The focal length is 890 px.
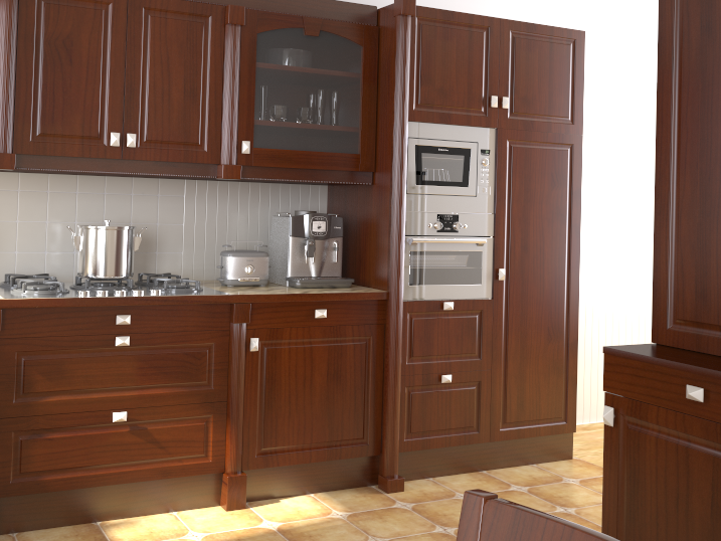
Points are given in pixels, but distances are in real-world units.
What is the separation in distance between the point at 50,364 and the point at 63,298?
0.79ft

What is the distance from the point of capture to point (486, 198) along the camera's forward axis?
13.0 feet

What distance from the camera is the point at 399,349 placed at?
3.71 metres

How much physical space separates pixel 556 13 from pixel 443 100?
141 centimetres

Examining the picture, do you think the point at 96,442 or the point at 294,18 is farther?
the point at 294,18

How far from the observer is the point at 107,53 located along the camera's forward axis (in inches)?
127

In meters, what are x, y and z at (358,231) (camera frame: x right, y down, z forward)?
(-0.01, -0.17, 3.96)

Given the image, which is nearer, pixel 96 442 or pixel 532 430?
pixel 96 442

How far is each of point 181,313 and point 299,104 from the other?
985mm

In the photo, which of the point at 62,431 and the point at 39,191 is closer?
the point at 62,431

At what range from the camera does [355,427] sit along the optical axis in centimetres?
372

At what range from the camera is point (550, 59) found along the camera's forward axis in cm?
408

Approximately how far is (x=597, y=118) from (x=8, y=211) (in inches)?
125

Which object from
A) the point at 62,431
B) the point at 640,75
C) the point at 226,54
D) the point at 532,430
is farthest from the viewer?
the point at 640,75

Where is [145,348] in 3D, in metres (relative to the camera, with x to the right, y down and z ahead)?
(-0.79, 0.28, 3.28)

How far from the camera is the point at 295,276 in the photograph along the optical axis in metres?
3.78

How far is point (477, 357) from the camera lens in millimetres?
4004

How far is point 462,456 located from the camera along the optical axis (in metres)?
4.02

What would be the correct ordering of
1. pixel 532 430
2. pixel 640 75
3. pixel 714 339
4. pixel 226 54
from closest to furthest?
pixel 714 339
pixel 226 54
pixel 532 430
pixel 640 75

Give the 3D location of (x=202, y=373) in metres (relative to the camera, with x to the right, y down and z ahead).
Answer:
(-0.60, 0.39, 3.38)

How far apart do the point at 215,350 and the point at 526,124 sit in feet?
5.74

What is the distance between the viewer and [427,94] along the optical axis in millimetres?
3771

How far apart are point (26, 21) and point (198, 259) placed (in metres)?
1.30
